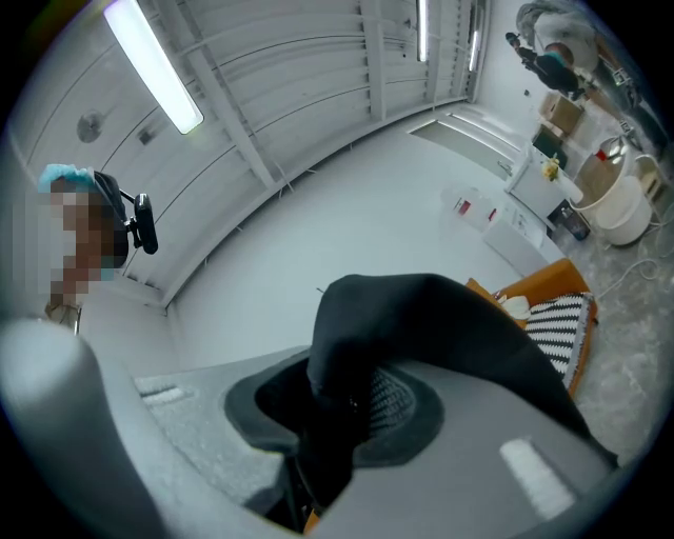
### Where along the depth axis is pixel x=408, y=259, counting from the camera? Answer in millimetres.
roughly 1268 mm

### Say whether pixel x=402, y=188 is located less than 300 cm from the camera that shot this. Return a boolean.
true

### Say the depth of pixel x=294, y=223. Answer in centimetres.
roughly 166.2 cm

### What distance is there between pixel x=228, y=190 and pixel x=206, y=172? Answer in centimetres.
roughly 31.8 cm

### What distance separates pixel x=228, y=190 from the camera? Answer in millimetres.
roughly 1493 mm

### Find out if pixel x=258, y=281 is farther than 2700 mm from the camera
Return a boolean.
false

